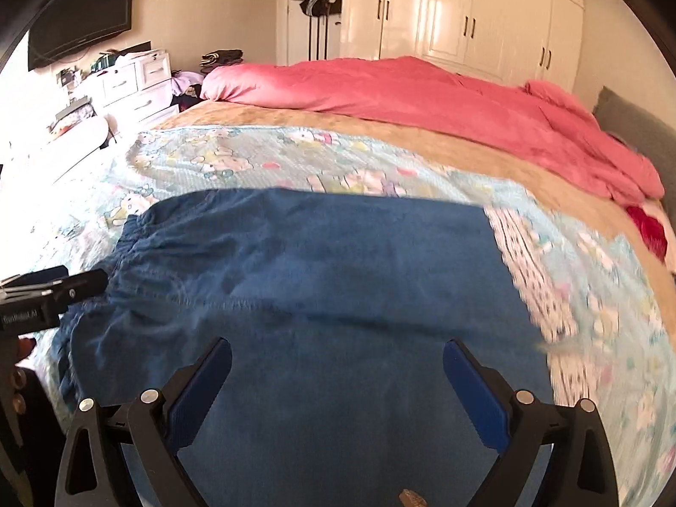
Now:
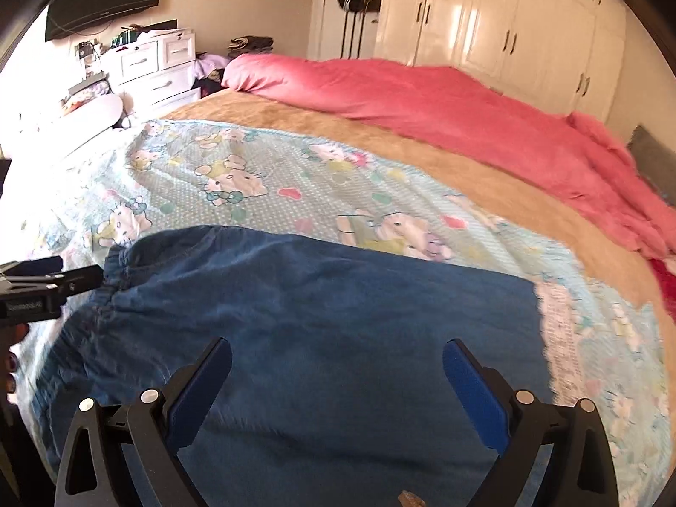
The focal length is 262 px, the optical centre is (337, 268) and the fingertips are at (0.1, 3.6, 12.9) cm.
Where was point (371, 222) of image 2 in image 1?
[336, 177]
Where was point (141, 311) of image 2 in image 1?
[159, 247]
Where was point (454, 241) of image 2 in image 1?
[406, 184]
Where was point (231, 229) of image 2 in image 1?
[227, 189]
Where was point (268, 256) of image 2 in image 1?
[257, 200]
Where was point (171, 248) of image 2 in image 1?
[180, 208]
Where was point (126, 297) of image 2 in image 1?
[145, 241]
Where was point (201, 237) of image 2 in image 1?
[204, 197]
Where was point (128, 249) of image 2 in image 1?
[144, 214]
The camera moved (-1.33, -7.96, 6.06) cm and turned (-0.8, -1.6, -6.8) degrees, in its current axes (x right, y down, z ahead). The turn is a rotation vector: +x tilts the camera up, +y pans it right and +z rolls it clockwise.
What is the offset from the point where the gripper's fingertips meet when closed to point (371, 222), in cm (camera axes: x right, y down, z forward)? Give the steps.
Same point in image 1: (336, 177)
Lens distortion: too large to triangulate
Estimated depth ~ 28.8 cm
Right of the camera = (x - centre x) * depth / focal length = (371 - 337) * 28.8 / 262 = 3.7 cm
Down from the camera = (y - centre y) * depth / focal length = (222 - 268) * 28.8 / 262 = -5.1 cm
From the fingertips = (right, down, depth) - fingertips = (3.7, -5.1, 28.8) - (0.1, 3.6, 12.9) = (3.6, -8.7, 15.9) cm
Would the fingertips close on that exact spot? no
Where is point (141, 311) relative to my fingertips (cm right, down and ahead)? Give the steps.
Same point in image 1: (159, 247)
Lens distortion: too large to triangulate
Estimated depth ~ 16.6 cm
Right of the camera ~ -15.8 cm
Down from the camera ~ 3.4 cm
From the fingertips = (right, down, depth) - fingertips = (-15.8, 3.4, 16.6) - (0.1, 3.6, 12.9) = (-15.9, -0.2, 3.7) cm
Would the fingertips close on that exact spot? no
